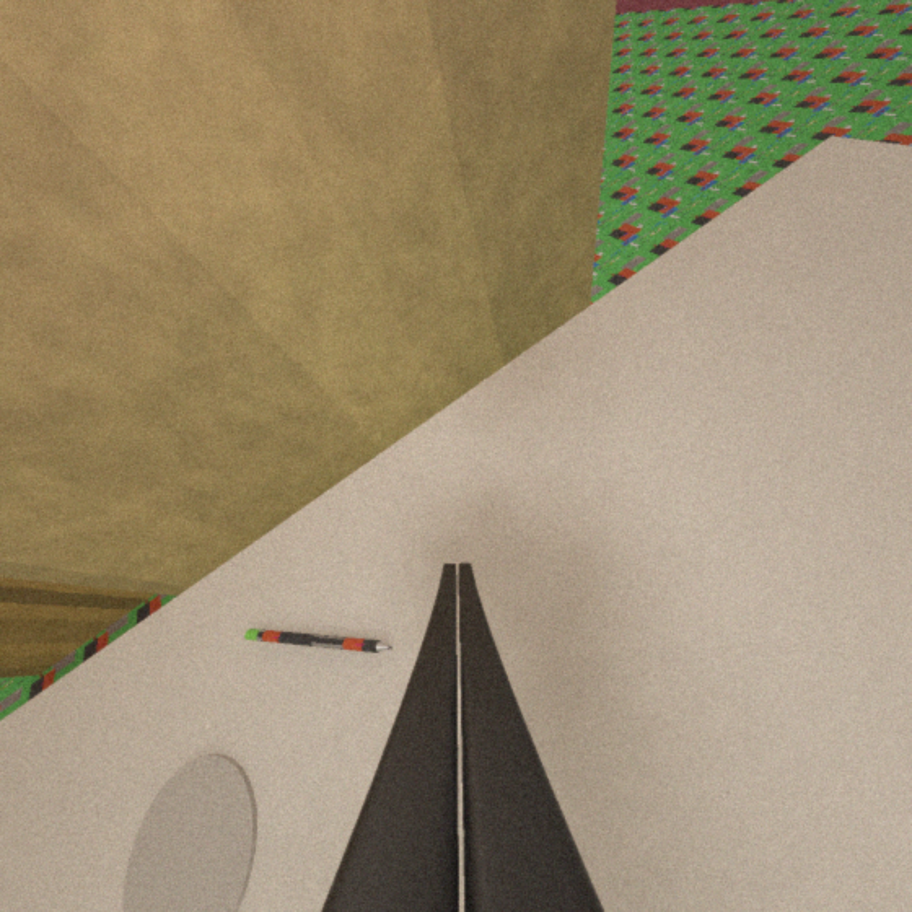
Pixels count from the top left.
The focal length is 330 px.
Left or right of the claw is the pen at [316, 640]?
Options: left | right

left

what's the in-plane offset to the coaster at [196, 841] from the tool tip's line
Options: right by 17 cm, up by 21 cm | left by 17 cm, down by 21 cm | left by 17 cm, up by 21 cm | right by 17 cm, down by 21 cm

left by 17 cm, down by 21 cm

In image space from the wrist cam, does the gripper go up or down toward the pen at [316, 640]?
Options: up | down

down

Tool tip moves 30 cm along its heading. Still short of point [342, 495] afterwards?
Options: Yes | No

No

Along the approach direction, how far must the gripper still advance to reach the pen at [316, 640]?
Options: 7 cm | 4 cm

7 cm

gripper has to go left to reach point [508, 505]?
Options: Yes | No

No

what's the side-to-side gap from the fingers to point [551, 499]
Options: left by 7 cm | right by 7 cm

right by 7 cm

